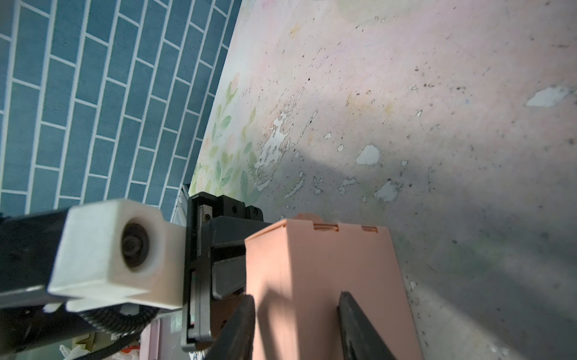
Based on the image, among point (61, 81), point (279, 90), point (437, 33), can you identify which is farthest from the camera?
point (61, 81)

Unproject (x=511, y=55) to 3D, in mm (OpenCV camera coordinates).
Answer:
(129, -74, 121)

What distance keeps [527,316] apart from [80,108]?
2.338ft

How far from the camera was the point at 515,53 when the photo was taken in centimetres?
12.0

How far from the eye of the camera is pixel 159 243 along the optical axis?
3.81 inches

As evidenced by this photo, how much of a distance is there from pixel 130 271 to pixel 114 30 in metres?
0.587

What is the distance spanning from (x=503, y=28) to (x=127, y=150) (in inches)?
26.67

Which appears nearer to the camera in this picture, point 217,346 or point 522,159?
point 217,346

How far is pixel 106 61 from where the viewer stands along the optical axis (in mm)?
443

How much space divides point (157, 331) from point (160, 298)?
23.73 inches

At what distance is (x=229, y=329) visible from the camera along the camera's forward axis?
7.2 cm

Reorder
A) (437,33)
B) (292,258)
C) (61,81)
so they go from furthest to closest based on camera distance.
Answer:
(61,81) > (437,33) > (292,258)

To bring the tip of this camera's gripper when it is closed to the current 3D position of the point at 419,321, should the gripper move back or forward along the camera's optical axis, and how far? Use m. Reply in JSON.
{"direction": "forward", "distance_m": 0.039}

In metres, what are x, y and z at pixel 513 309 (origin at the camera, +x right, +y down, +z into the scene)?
(0.114, 0.059, 0.105)

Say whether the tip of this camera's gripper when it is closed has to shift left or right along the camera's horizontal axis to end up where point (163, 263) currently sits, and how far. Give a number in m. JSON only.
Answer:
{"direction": "left", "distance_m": 0.060}

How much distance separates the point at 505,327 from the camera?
0.348 feet

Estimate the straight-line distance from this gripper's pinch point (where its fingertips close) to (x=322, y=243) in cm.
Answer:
3.0

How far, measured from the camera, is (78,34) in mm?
408

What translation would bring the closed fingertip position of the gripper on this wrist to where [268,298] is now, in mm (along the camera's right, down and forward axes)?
(-11, -3, 0)

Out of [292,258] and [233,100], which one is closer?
[292,258]

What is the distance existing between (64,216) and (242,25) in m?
0.522

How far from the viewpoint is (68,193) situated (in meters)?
0.483

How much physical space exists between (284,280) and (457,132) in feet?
0.464

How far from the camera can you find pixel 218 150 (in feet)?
1.480

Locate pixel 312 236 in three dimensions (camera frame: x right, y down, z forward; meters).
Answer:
(0.010, 0.022, 0.100)

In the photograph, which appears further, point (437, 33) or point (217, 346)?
point (437, 33)

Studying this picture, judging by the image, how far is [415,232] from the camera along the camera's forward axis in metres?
0.144
